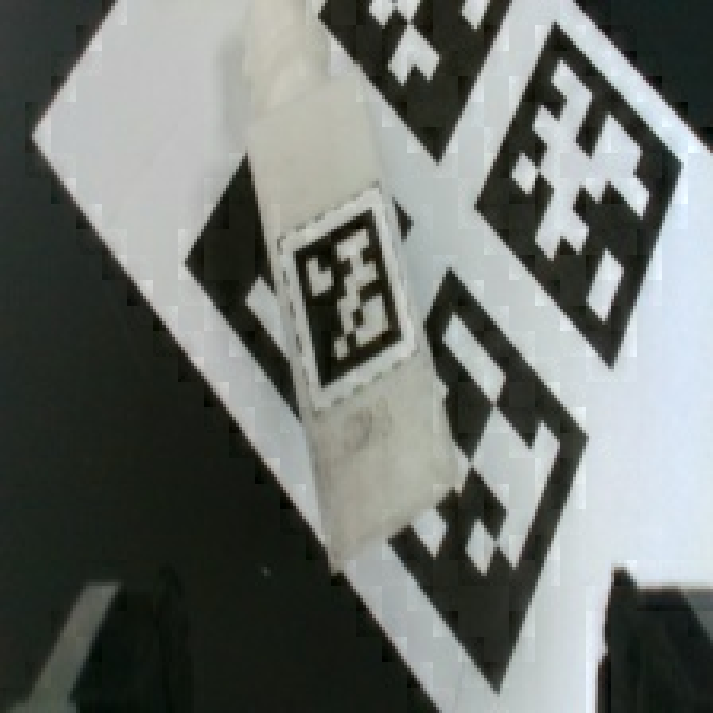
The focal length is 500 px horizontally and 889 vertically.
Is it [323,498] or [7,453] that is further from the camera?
[7,453]

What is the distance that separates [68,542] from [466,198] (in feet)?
0.401

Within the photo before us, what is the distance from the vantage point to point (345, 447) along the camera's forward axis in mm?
108

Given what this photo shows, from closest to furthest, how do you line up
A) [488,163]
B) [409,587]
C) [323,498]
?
[323,498], [409,587], [488,163]

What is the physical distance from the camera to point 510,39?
162mm

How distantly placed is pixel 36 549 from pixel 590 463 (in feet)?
0.487

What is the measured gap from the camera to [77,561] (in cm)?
13.0

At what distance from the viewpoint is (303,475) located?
136 mm

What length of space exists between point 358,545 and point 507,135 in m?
0.092

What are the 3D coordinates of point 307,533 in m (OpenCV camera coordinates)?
(-0.015, 0.027, 0.134)

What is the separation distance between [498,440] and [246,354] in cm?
7.2

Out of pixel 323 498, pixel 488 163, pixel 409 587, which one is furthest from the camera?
pixel 488 163

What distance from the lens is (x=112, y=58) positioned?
155 millimetres

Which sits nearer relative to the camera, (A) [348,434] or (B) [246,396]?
(A) [348,434]

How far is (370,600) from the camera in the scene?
132 millimetres

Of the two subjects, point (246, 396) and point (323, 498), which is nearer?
point (323, 498)

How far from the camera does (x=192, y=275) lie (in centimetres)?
14.4

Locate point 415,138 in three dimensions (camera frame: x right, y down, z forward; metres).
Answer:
(0.017, -0.037, 0.155)

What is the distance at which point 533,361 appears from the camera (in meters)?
0.144

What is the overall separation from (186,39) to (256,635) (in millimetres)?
103

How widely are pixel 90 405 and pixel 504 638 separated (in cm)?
11.6

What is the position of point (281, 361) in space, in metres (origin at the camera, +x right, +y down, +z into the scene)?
(-0.023, 0.002, 0.141)

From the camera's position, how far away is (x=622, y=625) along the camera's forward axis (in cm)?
7.8
